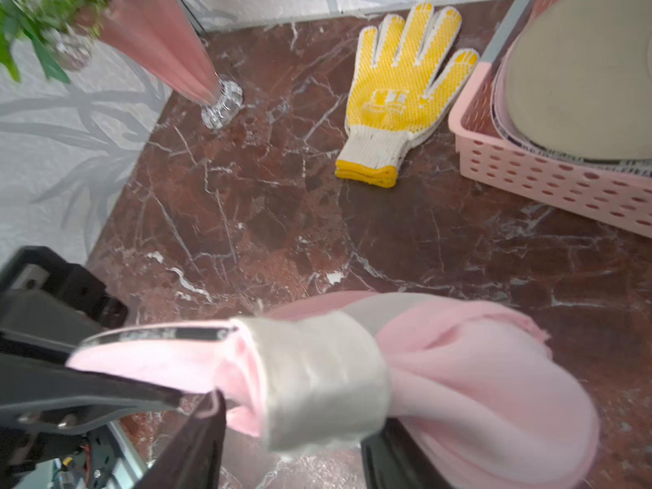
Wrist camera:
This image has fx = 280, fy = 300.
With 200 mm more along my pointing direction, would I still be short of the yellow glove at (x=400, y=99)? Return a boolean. True
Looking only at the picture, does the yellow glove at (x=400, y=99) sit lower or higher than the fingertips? The yellow glove at (x=400, y=99) is higher in the picture.
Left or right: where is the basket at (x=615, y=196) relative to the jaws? I'd say right.
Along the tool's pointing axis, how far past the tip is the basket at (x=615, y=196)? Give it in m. Roughly 0.131 m ahead of the tips.
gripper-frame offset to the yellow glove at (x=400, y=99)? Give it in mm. Shift 135 mm right, 88 mm up and 321 mm forward.
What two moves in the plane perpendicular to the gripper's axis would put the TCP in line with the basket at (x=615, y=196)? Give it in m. Aligning the claw with the basket at (x=615, y=196) in the gripper frame takes 0.233 m right and 0.030 m up.
